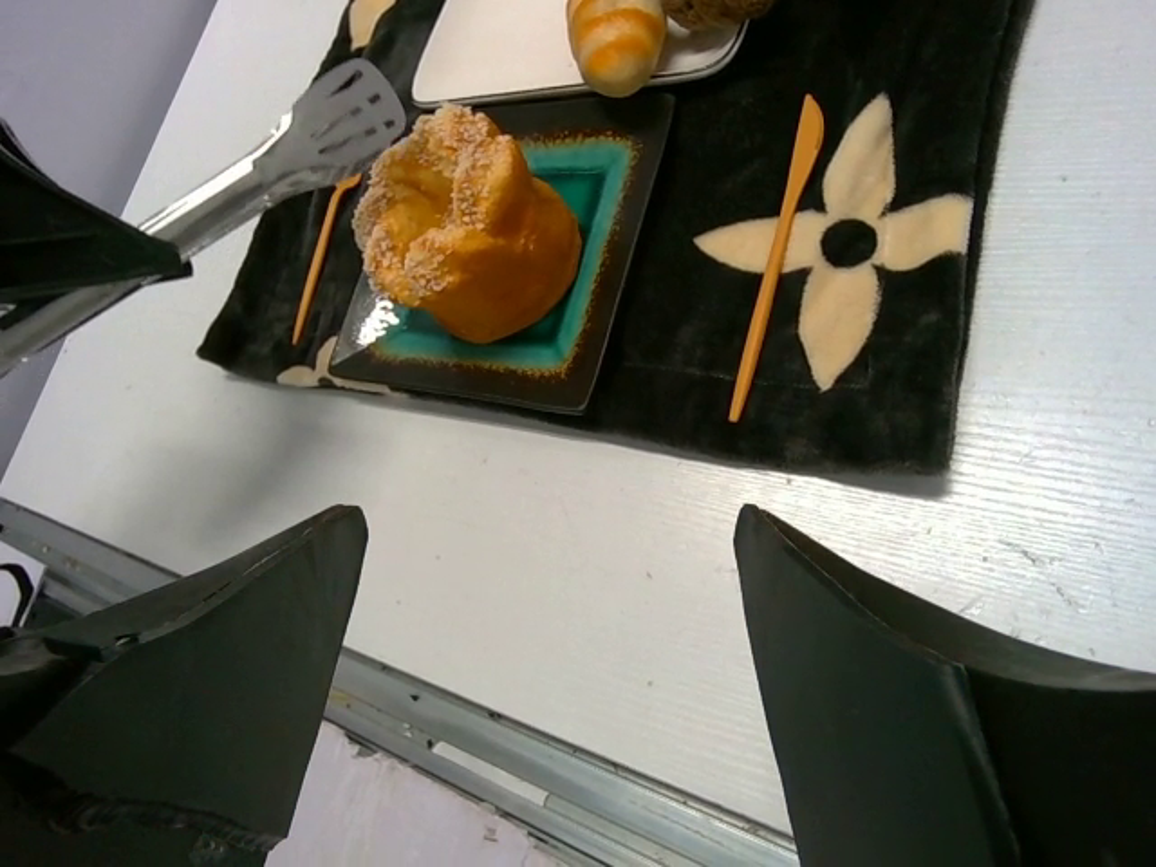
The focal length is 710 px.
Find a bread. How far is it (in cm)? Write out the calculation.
Pixel: (616, 35)
Endpoints: (571, 48), (661, 48)
Size in the image = 661 - 571 = 90 px
True size ~ 5.3 cm
Distance = focal length * true size / size in the image = 710 * 5.3 / 90 = 41.8 cm
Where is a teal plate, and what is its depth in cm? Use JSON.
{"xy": [596, 149], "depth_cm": 44.5}
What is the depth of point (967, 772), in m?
0.07
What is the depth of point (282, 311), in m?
0.56
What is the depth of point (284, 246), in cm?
57.3
